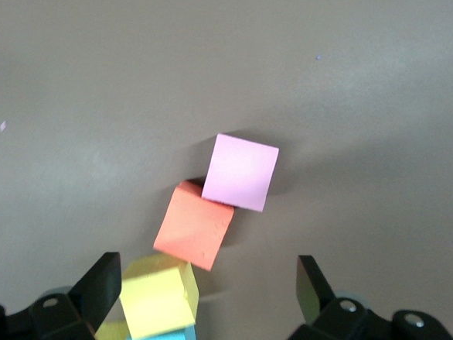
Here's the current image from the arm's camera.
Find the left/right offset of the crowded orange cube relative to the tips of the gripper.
Left: 0.022 m.
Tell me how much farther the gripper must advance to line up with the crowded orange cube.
0.120 m.
